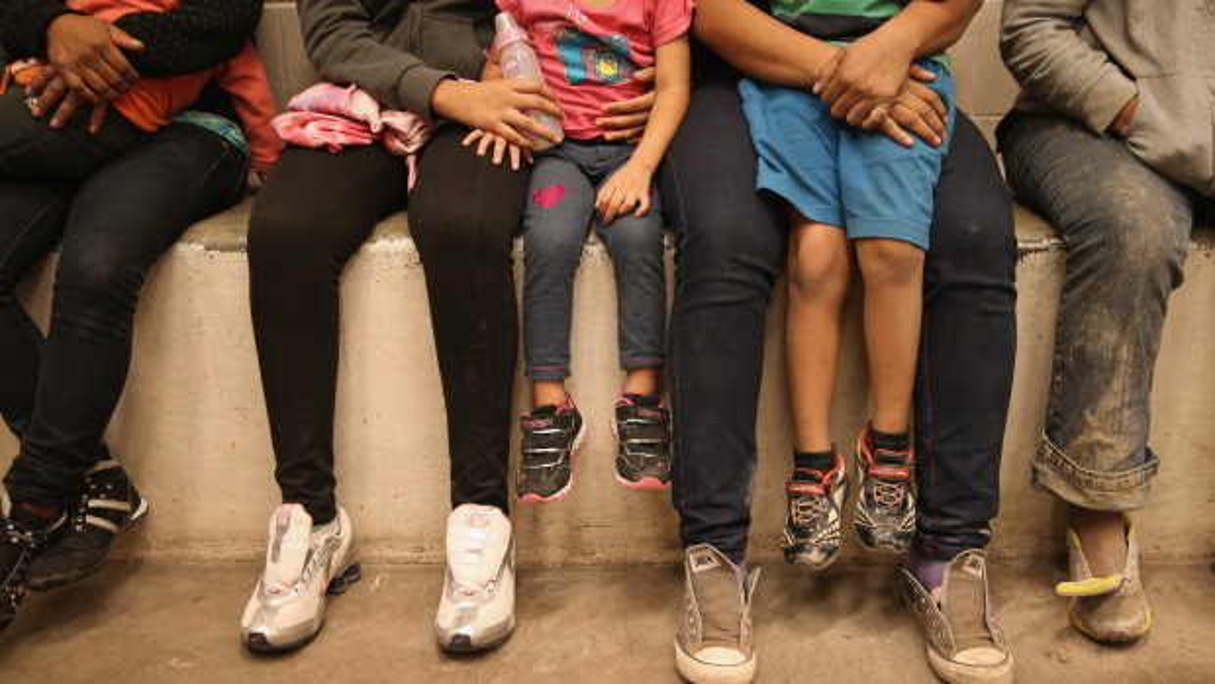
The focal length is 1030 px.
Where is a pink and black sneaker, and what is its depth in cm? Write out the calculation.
Position in the image: (549, 451)
Edges: (535, 502), (567, 394)
Size in the image = sqrt((567 - 535)^2 + (502 - 394)^2) = 113 px
True size: about 15.1 cm
Distance = focal length * true size / size in the image = 1030 * 15.1 / 113 = 137.6 cm
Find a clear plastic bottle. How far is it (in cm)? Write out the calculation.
Position in the image: (522, 67)
Edges: (502, 12), (551, 146)
Size in the image = sqrt((551 - 502)^2 + (146 - 12)^2) = 143 px
True size: about 20.6 cm
Distance = focal length * true size / size in the image = 1030 * 20.6 / 143 = 148.4 cm
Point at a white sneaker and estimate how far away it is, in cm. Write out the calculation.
Position in the image: (298, 579)
Edges: (263, 649), (340, 508)
Size in the image = sqrt((340 - 263)^2 + (649 - 508)^2) = 161 px
True size: about 21.9 cm
Distance = focal length * true size / size in the image = 1030 * 21.9 / 161 = 140.1 cm
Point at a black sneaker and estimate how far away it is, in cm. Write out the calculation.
Position in the image: (884, 496)
Edges: (867, 424), (888, 549)
Size in the image = sqrt((888 - 867)^2 + (549 - 424)^2) = 127 px
True size: about 16.9 cm
Distance = focal length * true size / size in the image = 1030 * 16.9 / 127 = 137.1 cm
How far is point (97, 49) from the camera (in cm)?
141.0
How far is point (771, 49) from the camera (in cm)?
142.1
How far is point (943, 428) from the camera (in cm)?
136.2
